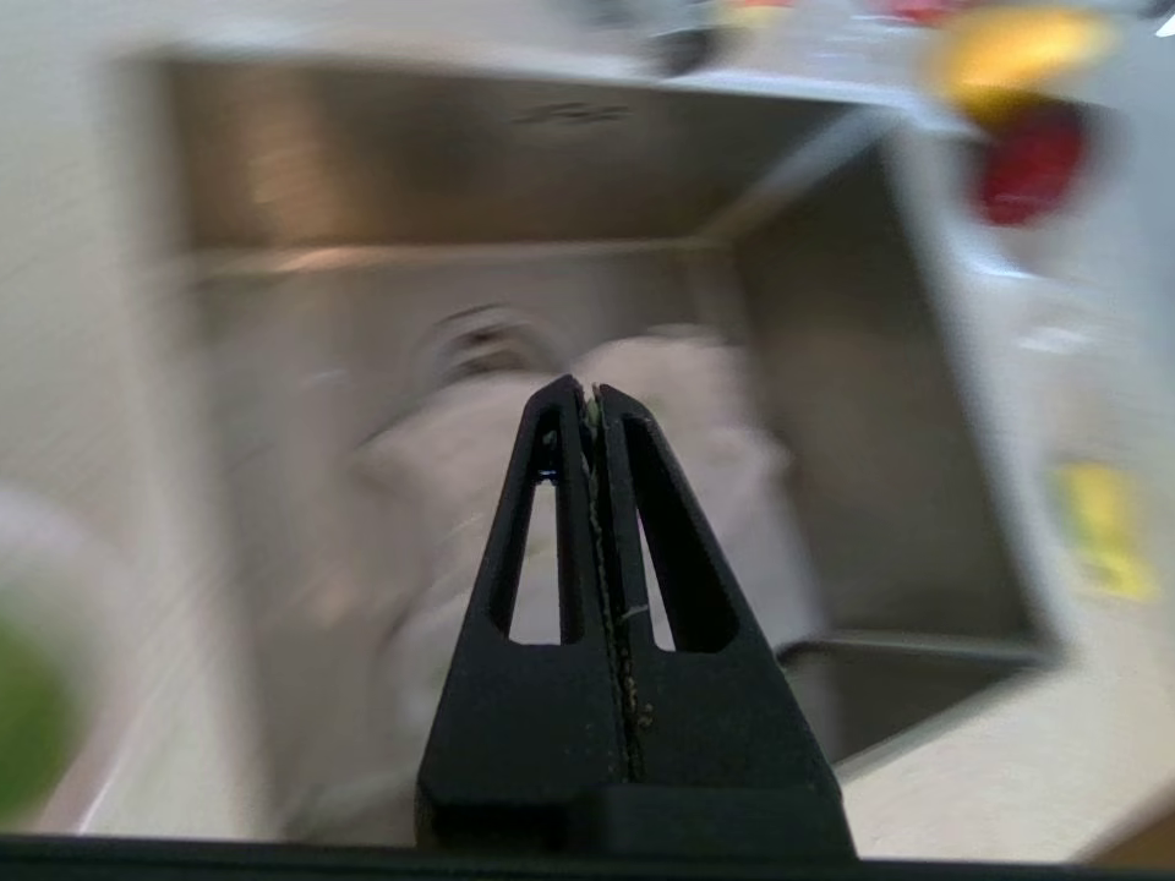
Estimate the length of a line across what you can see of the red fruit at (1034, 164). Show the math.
Real span ≈ 5.7 cm
Opposite edges: (990, 145), (1072, 182)
Apparent span = sqrt((1072 - 990)^2 + (182 - 145)^2) = 90 px
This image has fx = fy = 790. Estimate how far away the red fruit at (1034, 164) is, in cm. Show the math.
Depth = focal length * real span / apparent span = 790 * 5.7 / 90 = 50.0 cm
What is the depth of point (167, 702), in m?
0.266
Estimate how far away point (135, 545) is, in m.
0.278
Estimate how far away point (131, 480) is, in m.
0.284
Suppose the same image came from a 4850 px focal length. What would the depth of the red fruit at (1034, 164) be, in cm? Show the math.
Depth = focal length * real span / apparent span = 4850 * 5.7 / 90 = 307.2 cm
